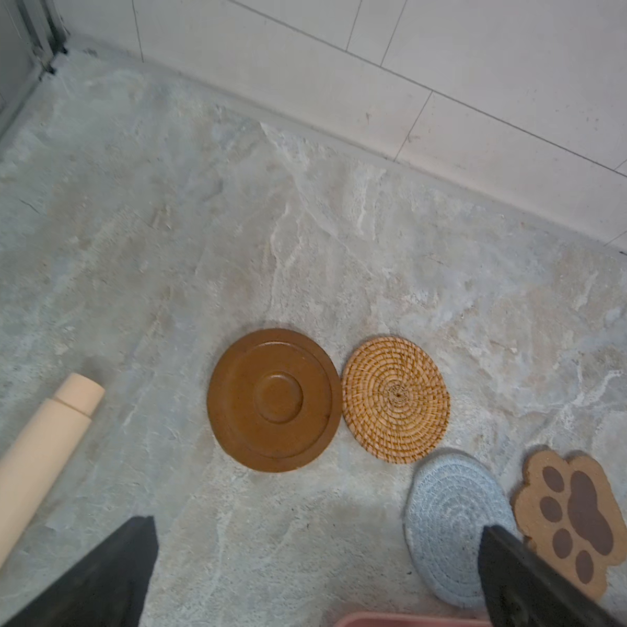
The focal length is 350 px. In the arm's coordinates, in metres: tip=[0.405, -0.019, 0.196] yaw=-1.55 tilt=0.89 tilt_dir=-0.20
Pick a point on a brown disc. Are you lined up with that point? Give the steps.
Brown disc: pixel (274, 395)
Where the gripper would land if it went straight down: (247, 507)
Offset right in the picture ≈ 0.016 m
Offset up in the picture ≈ 0.079 m
Picture right, in the arm's axes = (cos(yaw), sin(yaw)) = (cos(-1.55), sin(-1.55)) = (0.021, -1.000)
Picture up, in the arm's axes = (-sin(yaw), cos(yaw)) = (1.000, 0.021)
Move = offset right * picture right + offset up * picture up = 0.016 * (0.021, -1.000) + 0.079 * (1.000, 0.021) = (0.079, -0.014) m
Target = tip + move = (0.405, -0.019) + (0.079, -0.014) = (0.484, -0.033) m
Distance to move = sqrt(0.079^2 + (-0.014)^2) = 0.080 m
Lined up (within 0.02 m)? 0.080 >= 0.02, so no
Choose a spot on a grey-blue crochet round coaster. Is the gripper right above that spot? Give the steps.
Grey-blue crochet round coaster: pixel (459, 501)
Where the gripper would land if it went straight down: (247, 507)
Offset right in the picture ≈ 0.178 m
Offset up in the picture ≈ 0.000 m
Picture right, in the arm's axes = (cos(yaw), sin(yaw)) = (cos(-1.55), sin(-1.55)) = (0.021, -1.000)
Picture up, in the arm's axes = (-sin(yaw), cos(yaw)) = (1.000, 0.021)
Move = offset right * picture right + offset up * picture up = 0.178 * (0.021, -1.000) + 0.000 * (1.000, 0.021) = (0.004, -0.178) m
Target = tip + move = (0.405, -0.019) + (0.004, -0.178) = (0.409, -0.197) m
Distance to move = sqrt(0.004^2 + (-0.178)^2) = 0.178 m
Lined up (within 0.02 m)? 0.178 >= 0.02, so no
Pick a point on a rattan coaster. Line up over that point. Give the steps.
Rattan coaster: pixel (396, 399)
Where the gripper would land if it went straight down: (247, 507)
Offset right in the picture ≈ 0.126 m
Offset up in the picture ≈ 0.080 m
Picture right, in the arm's axes = (cos(yaw), sin(yaw)) = (cos(-1.55), sin(-1.55)) = (0.021, -1.000)
Picture up, in the arm's axes = (-sin(yaw), cos(yaw)) = (1.000, 0.021)
Move = offset right * picture right + offset up * picture up = 0.126 * (0.021, -1.000) + 0.080 * (1.000, 0.021) = (0.083, -0.124) m
Target = tip + move = (0.405, -0.019) + (0.083, -0.124) = (0.488, -0.143) m
Distance to move = sqrt(0.083^2 + (-0.124)^2) = 0.149 m
Lined up before the move (within 0.02 m)? 0.149 >= 0.02, so no
